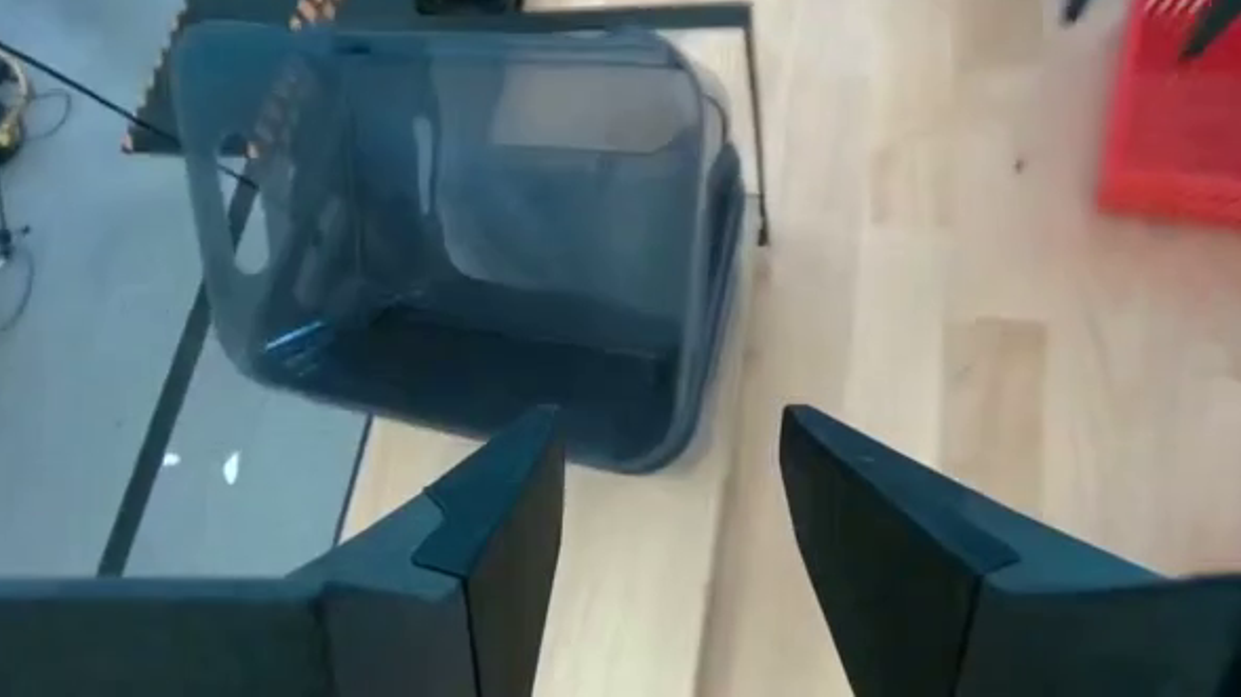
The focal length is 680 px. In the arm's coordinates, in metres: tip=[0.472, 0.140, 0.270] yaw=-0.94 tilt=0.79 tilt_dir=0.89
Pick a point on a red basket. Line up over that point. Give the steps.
Red basket: pixel (1191, 142)
Going straight down, the gripper lands at: (763, 563)
Gap right in the image ≈ 0.234 m
Gap up in the image ≈ 0.199 m
Image right, in the arm's axes = (cos(yaw), sin(yaw)) = (cos(-0.94), sin(-0.94)) = (0.590, -0.808)
Image up, in the arm's axes = (-sin(yaw), cos(yaw)) = (0.808, 0.590)
Move = gap right × image right + gap up × image up = 0.234 × (0.590, -0.808) + 0.199 × (0.808, 0.590) = (0.299, -0.072) m
New position = tip + move = (0.472, 0.140) + (0.299, -0.072) = (0.771, 0.068) m
Length of the move = √(0.299² + (-0.072)²) = 0.308 m
Lined up already (within 0.02 m)? 0.308 ≥ 0.02, so no
